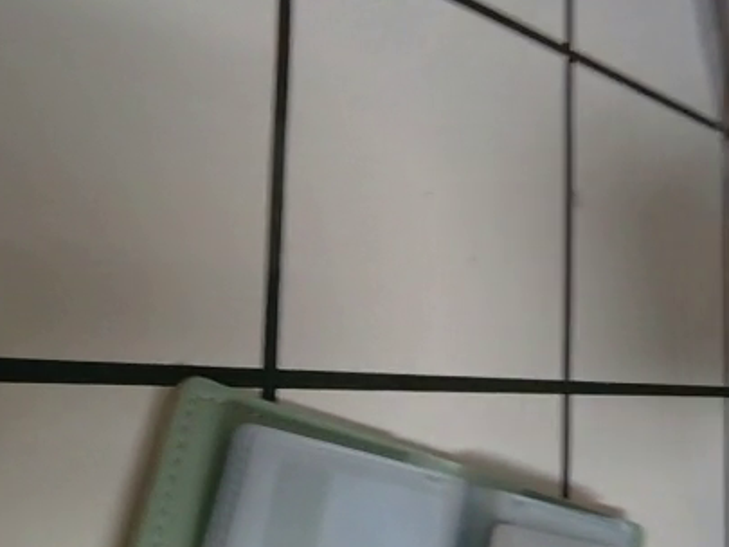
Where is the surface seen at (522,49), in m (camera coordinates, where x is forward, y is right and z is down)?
(0.207, 0.045, -0.063)

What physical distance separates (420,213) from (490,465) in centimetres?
6.8

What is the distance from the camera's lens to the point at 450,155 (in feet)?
0.605

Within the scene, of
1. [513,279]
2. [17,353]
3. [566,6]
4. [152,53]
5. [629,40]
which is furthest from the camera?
[629,40]

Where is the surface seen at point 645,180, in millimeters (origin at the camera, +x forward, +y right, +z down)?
(243, 94, -31)

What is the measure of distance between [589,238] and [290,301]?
110 millimetres

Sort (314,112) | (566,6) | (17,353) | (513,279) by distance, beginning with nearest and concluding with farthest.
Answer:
(17,353) → (314,112) → (513,279) → (566,6)

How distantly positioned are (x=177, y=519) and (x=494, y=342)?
0.312ft

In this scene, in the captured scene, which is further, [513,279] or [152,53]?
[513,279]

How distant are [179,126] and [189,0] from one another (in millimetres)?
26

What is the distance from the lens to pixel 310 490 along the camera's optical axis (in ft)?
0.465

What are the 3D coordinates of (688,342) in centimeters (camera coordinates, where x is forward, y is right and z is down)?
(25.1, 11.4, 2.5)

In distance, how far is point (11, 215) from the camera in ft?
0.383

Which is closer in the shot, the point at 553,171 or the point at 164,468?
the point at 164,468

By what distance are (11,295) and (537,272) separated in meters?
0.137

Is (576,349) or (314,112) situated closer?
(314,112)

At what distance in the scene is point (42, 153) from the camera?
4.76 inches

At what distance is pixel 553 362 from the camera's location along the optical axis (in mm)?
203

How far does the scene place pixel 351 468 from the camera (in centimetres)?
15.1

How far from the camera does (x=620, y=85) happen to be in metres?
0.238

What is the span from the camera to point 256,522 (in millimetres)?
134

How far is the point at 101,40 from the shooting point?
130 millimetres

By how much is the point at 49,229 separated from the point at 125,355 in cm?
2.5
